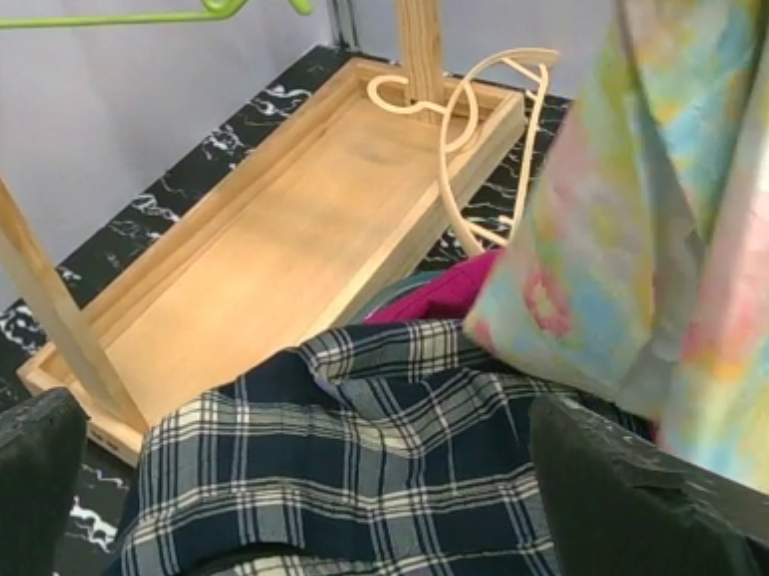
axial distance tip to the plaid garment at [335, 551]: 10.1 cm
sideways offset of the plaid garment from fingertips: right 1.1 cm
